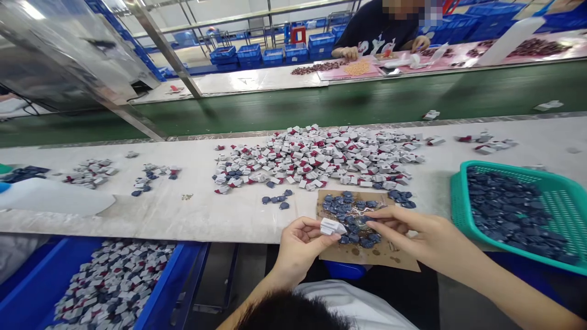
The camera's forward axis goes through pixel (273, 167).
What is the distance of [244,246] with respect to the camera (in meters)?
0.787

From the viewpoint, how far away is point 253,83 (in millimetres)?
828

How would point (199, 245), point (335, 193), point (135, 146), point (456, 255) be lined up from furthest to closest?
point (135, 146), point (199, 245), point (335, 193), point (456, 255)

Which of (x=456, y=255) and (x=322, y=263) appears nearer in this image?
(x=456, y=255)

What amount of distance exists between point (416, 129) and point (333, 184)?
0.353 meters

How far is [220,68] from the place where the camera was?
116.16 inches

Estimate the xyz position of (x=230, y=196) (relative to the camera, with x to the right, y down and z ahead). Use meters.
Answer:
(-0.110, 0.101, 0.376)

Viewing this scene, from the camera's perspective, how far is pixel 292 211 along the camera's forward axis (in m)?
0.328

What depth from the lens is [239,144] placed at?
0.473m

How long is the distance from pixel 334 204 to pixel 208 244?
1.629 feet

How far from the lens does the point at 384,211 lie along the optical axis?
0.190m

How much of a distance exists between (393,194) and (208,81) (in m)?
1.203

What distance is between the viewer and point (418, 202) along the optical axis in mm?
315

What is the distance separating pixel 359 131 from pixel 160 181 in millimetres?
626

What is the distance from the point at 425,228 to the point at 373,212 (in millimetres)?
51

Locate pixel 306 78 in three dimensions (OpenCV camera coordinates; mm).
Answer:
(177, -625, 769)

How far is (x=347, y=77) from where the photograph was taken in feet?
2.361

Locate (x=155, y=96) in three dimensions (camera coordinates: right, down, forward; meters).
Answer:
(-0.729, -0.579, 0.896)

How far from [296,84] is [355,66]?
351mm

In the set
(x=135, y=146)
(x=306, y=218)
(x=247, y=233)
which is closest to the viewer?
(x=306, y=218)

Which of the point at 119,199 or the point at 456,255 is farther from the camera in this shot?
the point at 119,199

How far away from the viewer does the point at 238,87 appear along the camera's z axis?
2.642 ft

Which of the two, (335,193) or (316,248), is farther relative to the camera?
(335,193)
